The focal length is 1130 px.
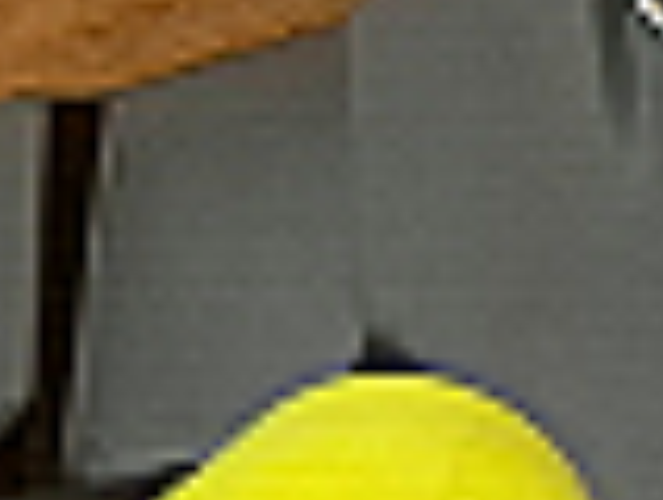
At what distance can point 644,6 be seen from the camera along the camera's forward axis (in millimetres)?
483

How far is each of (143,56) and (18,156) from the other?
19.7 centimetres

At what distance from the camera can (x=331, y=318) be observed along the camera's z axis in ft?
1.841

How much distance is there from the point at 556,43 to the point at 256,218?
19.2 cm

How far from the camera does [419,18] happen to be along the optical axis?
549 mm

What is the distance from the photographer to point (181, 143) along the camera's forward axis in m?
0.663

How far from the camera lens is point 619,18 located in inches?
19.47

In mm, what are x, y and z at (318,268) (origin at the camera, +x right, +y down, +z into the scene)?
(-5, 10, 576)

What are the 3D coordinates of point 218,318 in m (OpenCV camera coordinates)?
(-0.057, 0.036, 0.600)

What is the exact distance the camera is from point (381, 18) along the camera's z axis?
0.561 m

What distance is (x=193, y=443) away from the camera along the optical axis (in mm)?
577

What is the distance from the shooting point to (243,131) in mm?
641

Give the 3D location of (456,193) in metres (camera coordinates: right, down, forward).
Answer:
(0.058, -0.026, 0.511)

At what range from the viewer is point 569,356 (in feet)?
1.515
